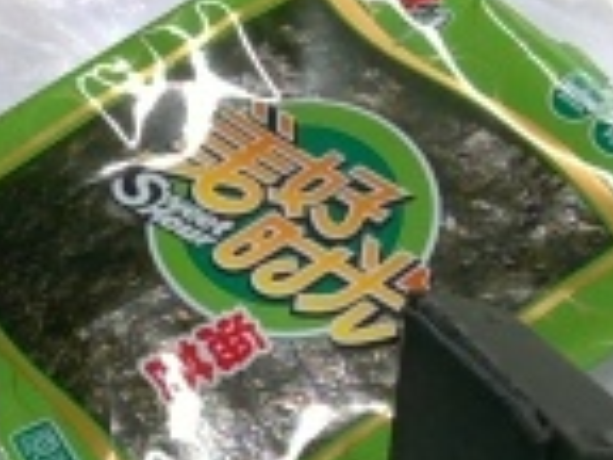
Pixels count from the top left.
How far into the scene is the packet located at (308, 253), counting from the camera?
16 cm
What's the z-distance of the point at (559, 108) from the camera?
17 cm
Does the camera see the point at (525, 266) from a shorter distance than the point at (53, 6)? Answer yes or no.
yes
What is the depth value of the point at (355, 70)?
18 cm
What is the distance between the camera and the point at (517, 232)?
16 cm
